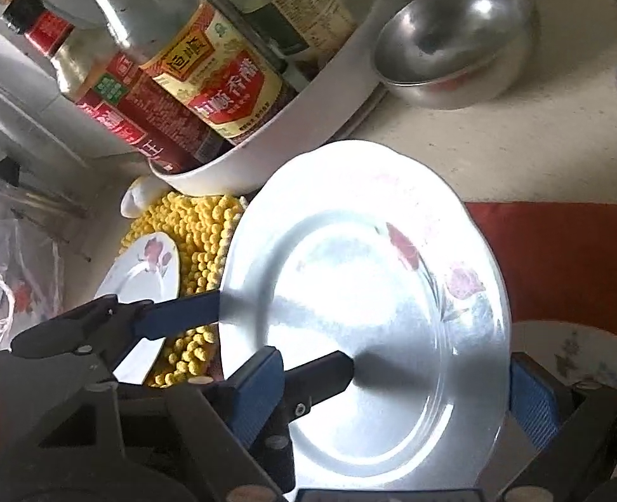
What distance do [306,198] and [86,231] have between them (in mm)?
528

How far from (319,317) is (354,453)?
0.056 metres

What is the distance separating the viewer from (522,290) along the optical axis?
0.208 m

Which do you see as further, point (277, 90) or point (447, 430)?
point (277, 90)

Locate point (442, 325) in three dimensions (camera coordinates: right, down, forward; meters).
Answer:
(0.040, 0.023, 0.139)

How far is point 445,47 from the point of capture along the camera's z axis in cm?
29.6

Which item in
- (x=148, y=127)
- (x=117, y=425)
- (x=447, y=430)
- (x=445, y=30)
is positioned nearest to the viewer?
(x=117, y=425)

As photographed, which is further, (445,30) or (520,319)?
(445,30)

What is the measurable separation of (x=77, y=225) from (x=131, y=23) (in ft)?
1.338

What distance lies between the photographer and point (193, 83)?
0.297 m

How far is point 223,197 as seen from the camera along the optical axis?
0.378 metres

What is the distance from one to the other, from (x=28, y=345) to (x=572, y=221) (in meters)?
0.272

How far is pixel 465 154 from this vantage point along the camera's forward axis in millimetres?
277

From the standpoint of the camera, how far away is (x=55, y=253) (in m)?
0.579

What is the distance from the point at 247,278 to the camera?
221mm

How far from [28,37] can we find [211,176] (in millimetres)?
192

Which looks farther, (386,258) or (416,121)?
(416,121)

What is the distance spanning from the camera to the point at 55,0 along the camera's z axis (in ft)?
1.128

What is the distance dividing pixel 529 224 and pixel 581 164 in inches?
1.86

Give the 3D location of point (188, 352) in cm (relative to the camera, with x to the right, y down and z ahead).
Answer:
(-8.9, 7.3, 33.3)

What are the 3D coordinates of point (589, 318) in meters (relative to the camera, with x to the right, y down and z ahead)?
(0.121, 0.030, 0.179)

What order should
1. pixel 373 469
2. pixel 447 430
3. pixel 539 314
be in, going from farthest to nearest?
1. pixel 539 314
2. pixel 373 469
3. pixel 447 430

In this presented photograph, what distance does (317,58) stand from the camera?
0.327m
